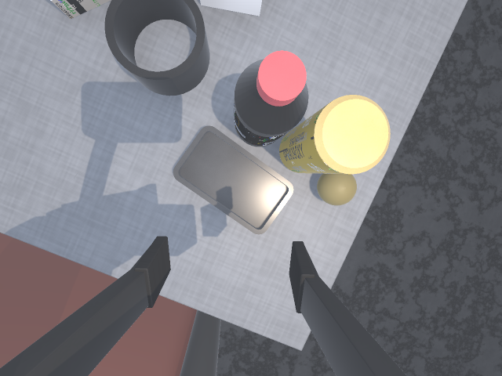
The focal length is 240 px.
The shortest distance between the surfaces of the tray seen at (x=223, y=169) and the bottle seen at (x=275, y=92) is 0.8 cm.
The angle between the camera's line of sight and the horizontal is 84 degrees.
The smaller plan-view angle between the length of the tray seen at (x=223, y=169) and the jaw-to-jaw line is 33 degrees.
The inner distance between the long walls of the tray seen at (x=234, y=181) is 6.1 cm.
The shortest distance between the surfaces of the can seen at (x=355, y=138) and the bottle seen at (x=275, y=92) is 0.4 cm.
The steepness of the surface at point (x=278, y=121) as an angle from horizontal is 59 degrees.
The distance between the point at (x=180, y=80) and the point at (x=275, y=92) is 13.6 cm.
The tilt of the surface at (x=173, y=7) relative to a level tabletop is 90 degrees.
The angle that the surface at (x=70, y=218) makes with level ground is 0 degrees.
